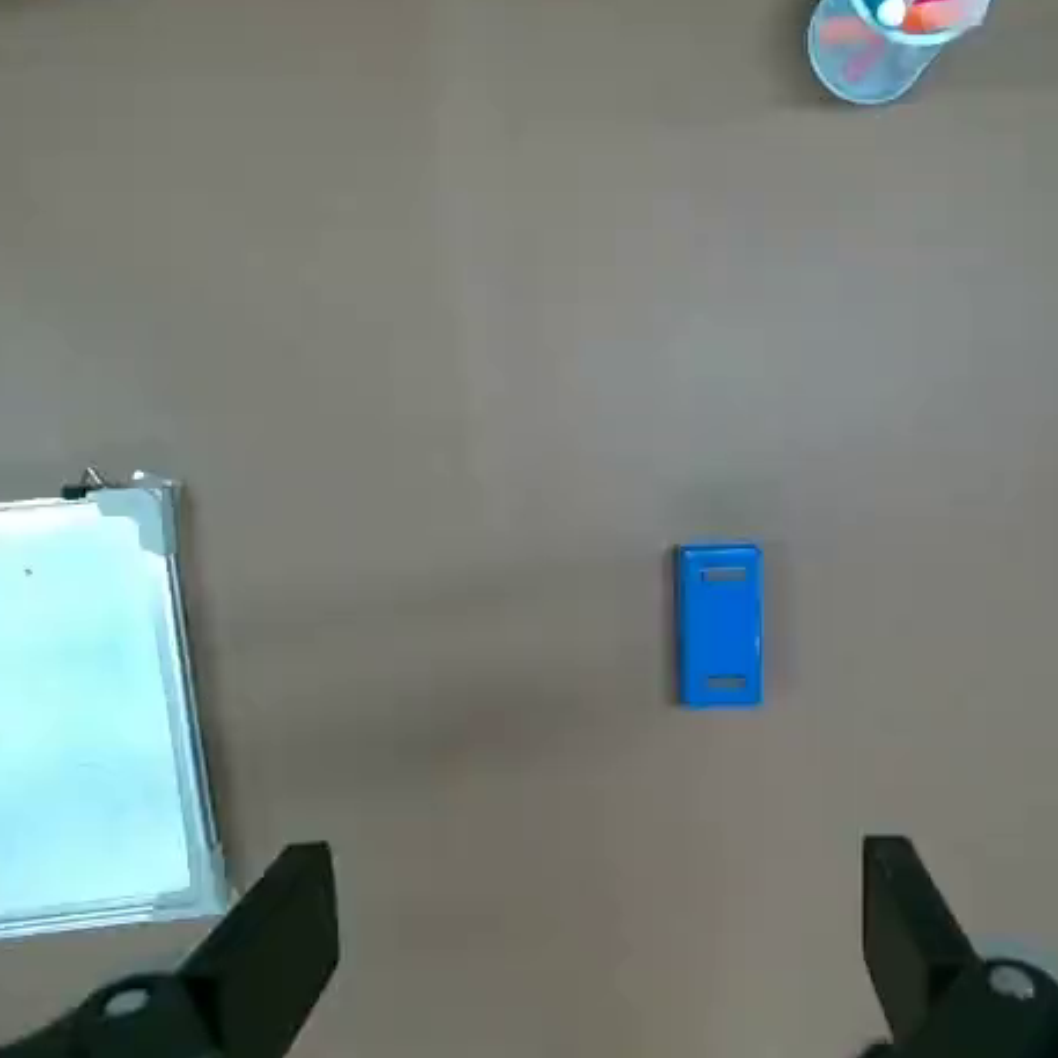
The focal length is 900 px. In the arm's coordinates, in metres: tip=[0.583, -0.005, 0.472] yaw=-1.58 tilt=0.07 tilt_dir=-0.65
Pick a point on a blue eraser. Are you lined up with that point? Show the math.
Blue eraser: pixel (716, 572)
Going straight down, the gripper lands at: (619, 567)
Error right in the image ~ 0.064 m
Error up in the image ~ -0.001 m
Image right, in the arm's axes = (cos(yaw), sin(yaw)) = (cos(-1.58), sin(-1.58)) = (-0.009, -1.000)
Image up, in the arm's axes = (-sin(yaw), cos(yaw)) = (1.000, -0.009)
Move = error right * image right + error up * image up = 0.064 * (-0.009, -1.000) + (-0.001) * (1.000, -0.009) = (-0.002, -0.064) m
New position = tip + move = (0.583, -0.005) + (-0.002, -0.064) = (0.581, -0.069) m
Distance to move = sqrt((-0.002)**2 + (-0.064)**2) = 0.064 m
Lined up (within 0.02 m)? 0.064 >= 0.02, so no
